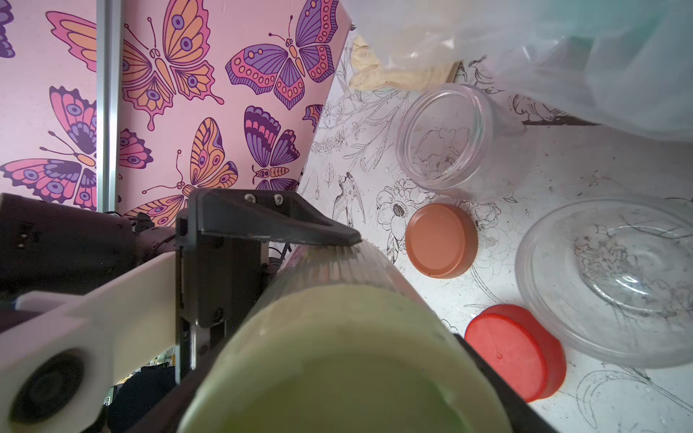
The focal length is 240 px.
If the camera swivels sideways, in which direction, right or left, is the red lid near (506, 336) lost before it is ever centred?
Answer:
left
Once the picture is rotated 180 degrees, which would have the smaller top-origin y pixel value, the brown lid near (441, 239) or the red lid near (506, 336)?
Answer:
the red lid
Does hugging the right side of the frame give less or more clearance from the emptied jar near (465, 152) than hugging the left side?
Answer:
less
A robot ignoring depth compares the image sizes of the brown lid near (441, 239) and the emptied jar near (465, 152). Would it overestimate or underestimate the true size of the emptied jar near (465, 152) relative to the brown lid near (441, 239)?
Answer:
overestimate
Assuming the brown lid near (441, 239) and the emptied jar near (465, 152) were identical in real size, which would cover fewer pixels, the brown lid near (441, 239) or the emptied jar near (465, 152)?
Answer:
the brown lid
